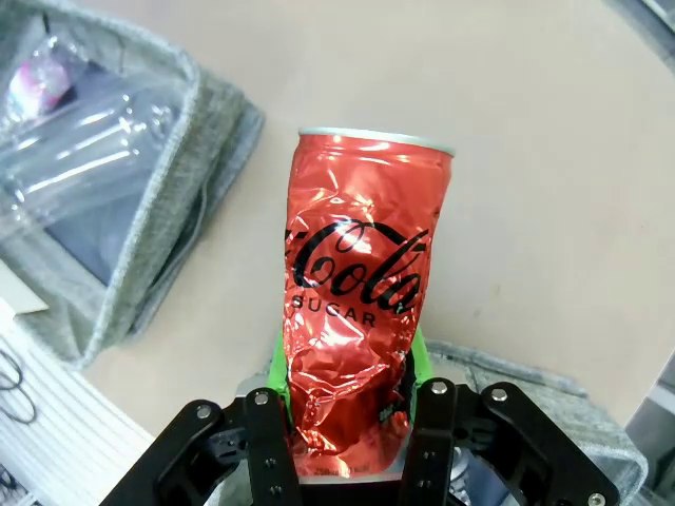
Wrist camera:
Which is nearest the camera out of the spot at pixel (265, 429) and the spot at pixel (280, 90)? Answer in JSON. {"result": "spot at pixel (265, 429)"}
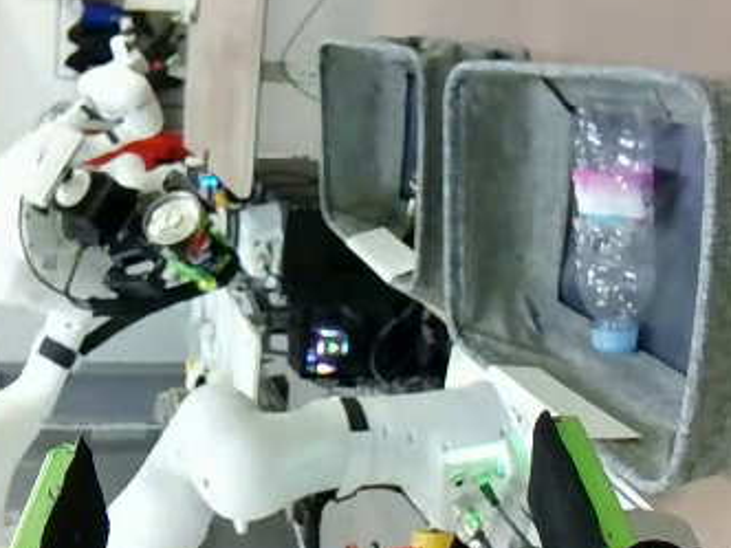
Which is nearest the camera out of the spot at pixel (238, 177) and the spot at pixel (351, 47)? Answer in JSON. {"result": "spot at pixel (351, 47)"}
